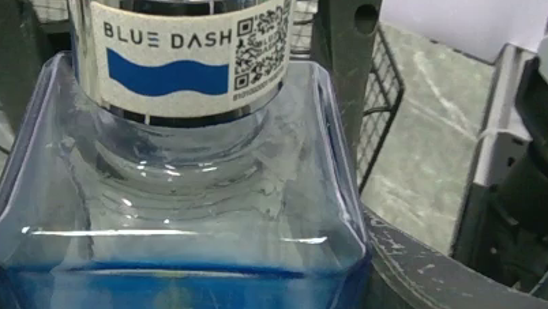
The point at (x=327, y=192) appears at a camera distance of 9.4 cm.
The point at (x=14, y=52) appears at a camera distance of 17.7 cm.
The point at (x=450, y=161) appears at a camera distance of 55.6 cm.
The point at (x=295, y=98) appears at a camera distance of 10.7 cm.
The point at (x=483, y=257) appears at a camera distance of 46.7 cm.
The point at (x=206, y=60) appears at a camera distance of 7.6 cm.
